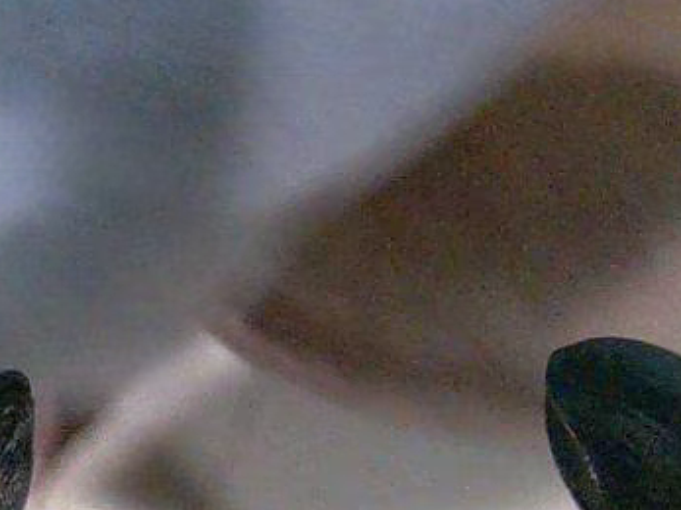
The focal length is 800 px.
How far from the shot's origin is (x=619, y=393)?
0.292 ft

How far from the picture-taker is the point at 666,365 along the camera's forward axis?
9.3 centimetres

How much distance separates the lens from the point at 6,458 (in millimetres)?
87

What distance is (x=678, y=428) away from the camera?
80mm

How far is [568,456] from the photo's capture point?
10.1cm

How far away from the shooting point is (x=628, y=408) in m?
0.086

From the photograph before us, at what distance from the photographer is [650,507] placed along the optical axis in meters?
0.085
